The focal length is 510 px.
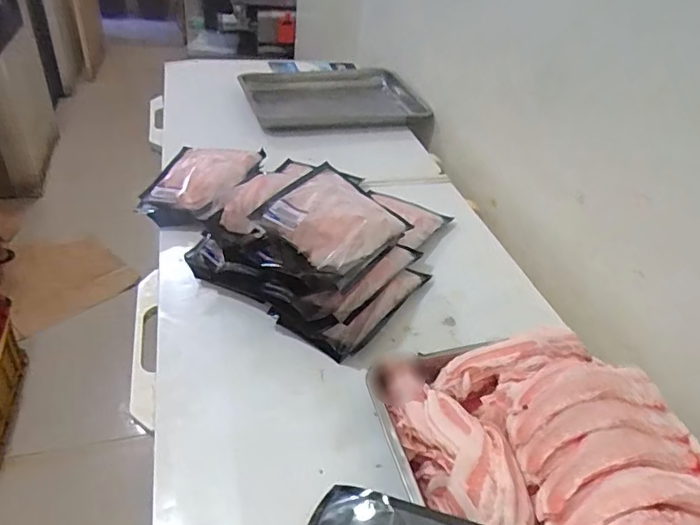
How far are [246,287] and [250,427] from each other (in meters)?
0.233

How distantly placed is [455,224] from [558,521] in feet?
1.962

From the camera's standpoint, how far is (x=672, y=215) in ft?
2.623

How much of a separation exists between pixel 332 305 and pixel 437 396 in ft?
0.663

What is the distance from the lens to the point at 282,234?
723 mm

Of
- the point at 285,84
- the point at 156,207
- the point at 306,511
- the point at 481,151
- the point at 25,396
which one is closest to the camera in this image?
the point at 306,511

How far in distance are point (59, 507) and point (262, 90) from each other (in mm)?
1344

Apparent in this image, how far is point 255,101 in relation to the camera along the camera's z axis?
4.629 feet

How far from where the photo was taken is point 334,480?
0.597 metres

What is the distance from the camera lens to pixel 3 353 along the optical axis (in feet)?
5.205

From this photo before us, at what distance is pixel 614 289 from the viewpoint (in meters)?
0.863

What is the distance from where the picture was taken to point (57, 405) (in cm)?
185.2

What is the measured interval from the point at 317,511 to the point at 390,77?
1.280 meters

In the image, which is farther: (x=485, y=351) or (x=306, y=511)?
(x=485, y=351)

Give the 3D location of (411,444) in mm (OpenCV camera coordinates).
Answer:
(73, 216, 599)

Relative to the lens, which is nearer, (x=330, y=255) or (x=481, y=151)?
(x=330, y=255)

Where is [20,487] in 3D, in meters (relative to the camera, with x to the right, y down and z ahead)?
(-0.981, 0.670, 1.505)

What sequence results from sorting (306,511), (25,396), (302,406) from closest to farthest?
1. (306,511)
2. (302,406)
3. (25,396)

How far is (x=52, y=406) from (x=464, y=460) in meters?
1.796

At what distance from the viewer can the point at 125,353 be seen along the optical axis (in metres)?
1.956

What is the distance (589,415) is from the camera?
1.881 ft

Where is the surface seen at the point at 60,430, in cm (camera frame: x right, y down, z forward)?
(-103.9, 60.2, 181.5)

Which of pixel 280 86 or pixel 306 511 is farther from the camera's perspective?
pixel 280 86
